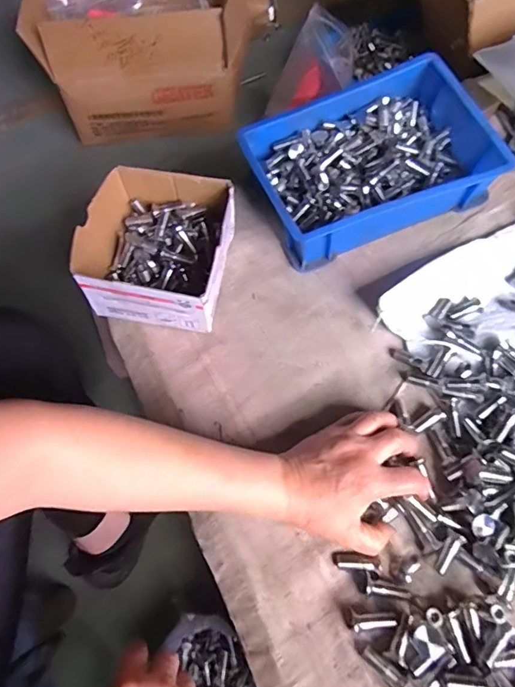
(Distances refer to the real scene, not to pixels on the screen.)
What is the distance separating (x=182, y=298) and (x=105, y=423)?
15.3 cm

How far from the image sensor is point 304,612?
413mm

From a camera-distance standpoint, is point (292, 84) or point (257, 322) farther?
point (292, 84)

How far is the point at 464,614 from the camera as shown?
0.401 metres

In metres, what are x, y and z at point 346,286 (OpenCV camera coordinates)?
(0.099, -0.064, 0.532)

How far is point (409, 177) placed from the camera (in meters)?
0.540

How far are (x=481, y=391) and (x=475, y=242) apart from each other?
17.9 centimetres

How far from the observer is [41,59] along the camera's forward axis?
87.7 cm

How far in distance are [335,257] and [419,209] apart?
4.15 inches

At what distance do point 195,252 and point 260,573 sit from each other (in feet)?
1.024

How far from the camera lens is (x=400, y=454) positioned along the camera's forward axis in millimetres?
433

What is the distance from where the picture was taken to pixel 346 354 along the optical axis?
50.4 centimetres

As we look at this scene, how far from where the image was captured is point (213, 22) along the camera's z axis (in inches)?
33.34

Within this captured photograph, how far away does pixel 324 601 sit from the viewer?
1.369ft

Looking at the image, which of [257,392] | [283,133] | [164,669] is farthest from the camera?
[283,133]

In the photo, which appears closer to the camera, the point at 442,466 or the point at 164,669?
the point at 164,669

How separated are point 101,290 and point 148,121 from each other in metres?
0.693

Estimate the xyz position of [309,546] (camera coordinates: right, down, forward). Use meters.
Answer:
(0.044, 0.171, 0.429)

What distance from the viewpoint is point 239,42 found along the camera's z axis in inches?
37.73

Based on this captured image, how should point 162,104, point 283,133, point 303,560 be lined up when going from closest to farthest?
point 303,560
point 283,133
point 162,104

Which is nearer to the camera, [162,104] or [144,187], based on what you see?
[144,187]

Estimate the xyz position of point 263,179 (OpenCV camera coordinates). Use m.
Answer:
(0.007, -0.190, 0.537)

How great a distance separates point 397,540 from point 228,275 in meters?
0.313
